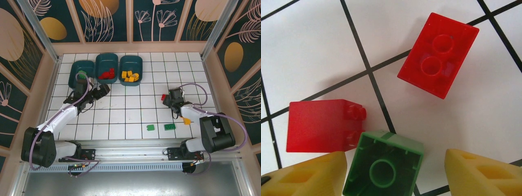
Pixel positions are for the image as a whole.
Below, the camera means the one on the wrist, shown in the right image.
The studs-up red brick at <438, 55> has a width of 3.2 cm.
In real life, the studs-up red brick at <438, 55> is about 4.7 cm long.
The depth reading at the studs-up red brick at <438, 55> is 10.0 cm.
